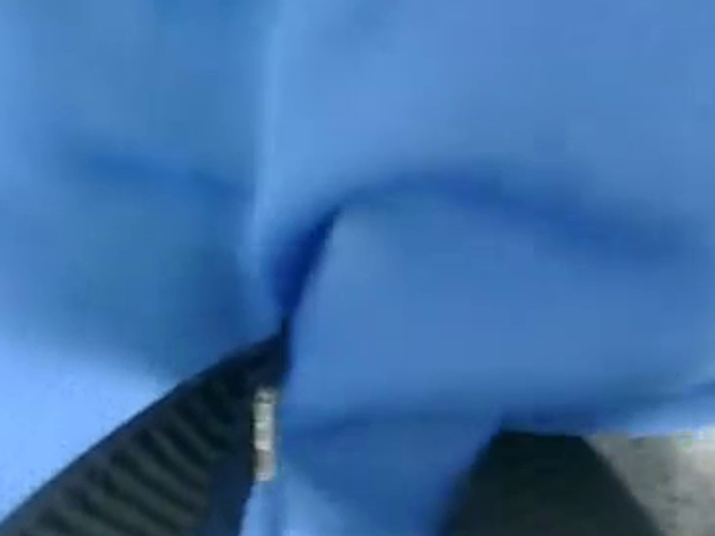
Query: From the camera's viewpoint, is point (172, 174) closer in than point (599, 18)? (yes/no)
Result: No.
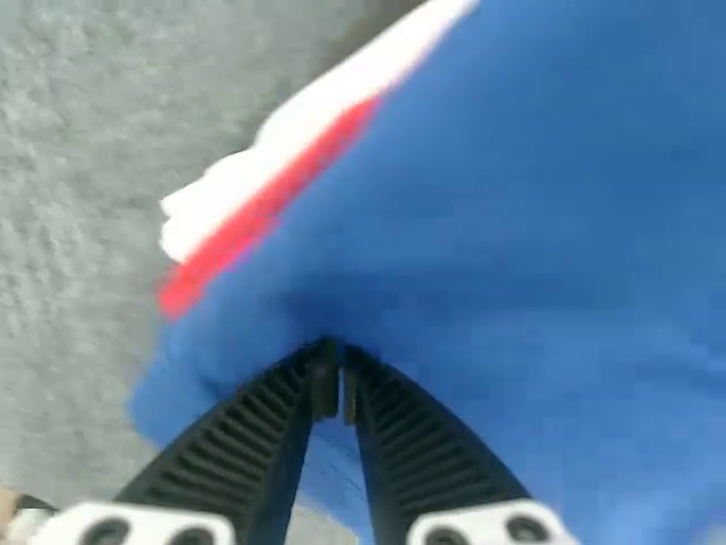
Query: From the camera's viewpoint, is point (66, 246) closer in than point (199, 266)? (yes/no)
Result: No.
